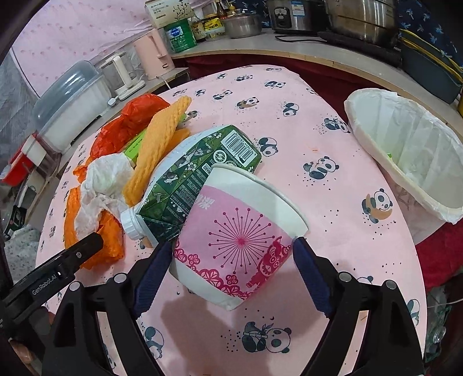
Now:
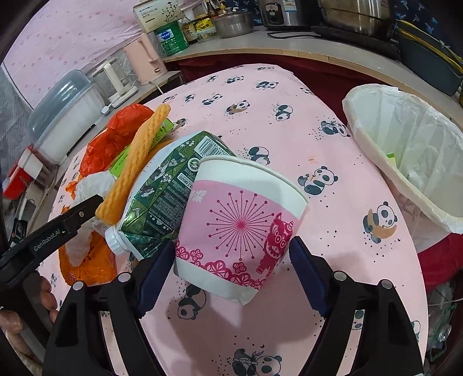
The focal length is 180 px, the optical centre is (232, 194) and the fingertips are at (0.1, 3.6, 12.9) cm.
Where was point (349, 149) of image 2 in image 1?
[349, 143]
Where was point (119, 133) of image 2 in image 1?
[132, 120]
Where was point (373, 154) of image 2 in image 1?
[372, 150]
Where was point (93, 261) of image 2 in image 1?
[101, 238]
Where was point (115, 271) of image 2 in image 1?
[123, 249]
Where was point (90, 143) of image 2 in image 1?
[104, 127]
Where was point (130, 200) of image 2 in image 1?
[152, 185]
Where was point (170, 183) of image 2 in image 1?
[194, 172]
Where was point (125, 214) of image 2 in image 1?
[145, 198]
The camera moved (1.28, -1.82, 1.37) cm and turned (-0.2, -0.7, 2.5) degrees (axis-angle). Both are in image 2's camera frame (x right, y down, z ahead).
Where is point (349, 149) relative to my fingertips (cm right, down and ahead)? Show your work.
Match in image 1: (349, 143)
Lens distortion: too large to triangulate
Estimated depth: about 14.8 cm
Right of the camera: about 11.6 cm
Down from the camera: about -4.5 cm
Offset = (right, down, depth) - fingertips = (11.6, -4.5, 14.8) - (0.1, 3.6, 12.9) = (11.5, -8.1, 1.9) cm
Between the fingers? no
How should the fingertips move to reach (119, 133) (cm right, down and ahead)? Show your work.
Match in image 1: (132, 120)
Lens distortion: too large to triangulate
Estimated depth: about 22.1 cm
Right of the camera: about -17.2 cm
Down from the camera: about -9.3 cm
Offset = (right, down, depth) - fingertips = (-17.2, -9.3, 22.1) - (0.1, 3.6, 12.9) = (-17.3, -12.9, 9.2) cm
Between the fingers? no
